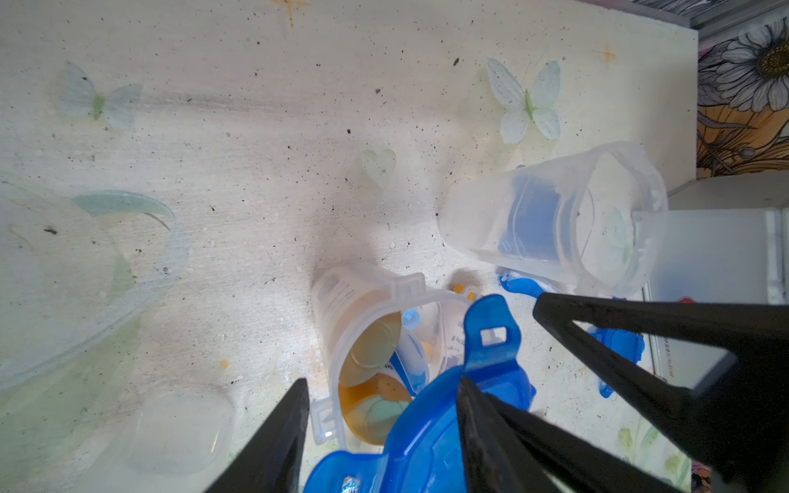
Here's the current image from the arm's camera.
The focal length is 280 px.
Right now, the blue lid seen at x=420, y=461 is 27 millimetres from the gripper tips.
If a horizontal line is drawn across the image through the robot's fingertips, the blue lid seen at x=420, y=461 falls below it.
